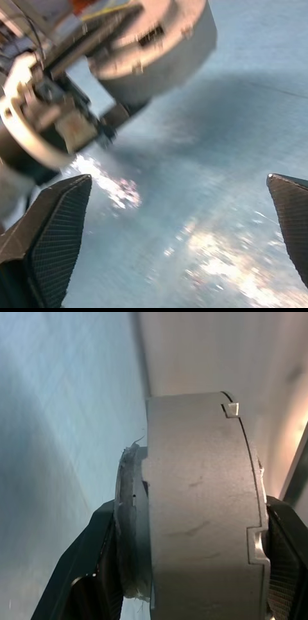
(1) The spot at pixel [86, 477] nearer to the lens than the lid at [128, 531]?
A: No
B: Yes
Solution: A: No
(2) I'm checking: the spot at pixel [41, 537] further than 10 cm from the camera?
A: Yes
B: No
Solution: A: Yes
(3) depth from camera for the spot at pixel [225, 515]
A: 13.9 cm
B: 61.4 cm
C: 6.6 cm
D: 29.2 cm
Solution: C: 6.6 cm
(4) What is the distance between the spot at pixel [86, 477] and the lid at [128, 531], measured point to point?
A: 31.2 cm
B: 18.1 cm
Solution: B: 18.1 cm
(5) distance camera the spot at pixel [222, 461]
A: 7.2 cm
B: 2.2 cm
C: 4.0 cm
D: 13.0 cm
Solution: A: 7.2 cm
